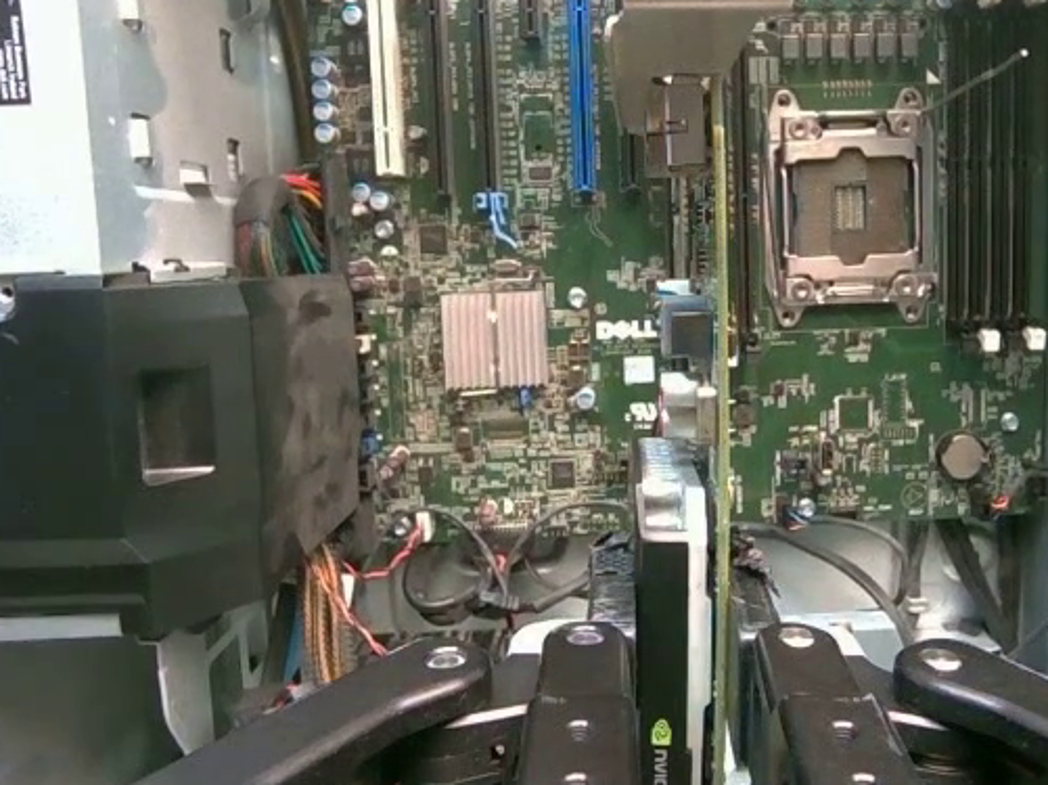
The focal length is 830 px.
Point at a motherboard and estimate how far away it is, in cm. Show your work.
Position in the image: (534, 254)
Endpoints: (348, 211), (1043, 168)
Span in pixels = √((1043 - 348)² + (211 - 168)²) = 696 px
Actual span ≈ 30.3 cm
Depth = focal length × actual span / span in pixels = 830 × 30.3 / 696 = 36.1 cm
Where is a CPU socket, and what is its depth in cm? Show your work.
Position in the image: (850, 174)
Endpoints: (846, 112), (850, 305)
Span in pixels = √((850 - 846)² + (305 - 112)²) = 193 px
Actual span ≈ 8.4 cm
Depth = focal length × actual span / span in pixels = 830 × 8.4 / 193 = 36.1 cm
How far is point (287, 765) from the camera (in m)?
0.077
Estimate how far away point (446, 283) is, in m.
0.360
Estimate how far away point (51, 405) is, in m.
0.212
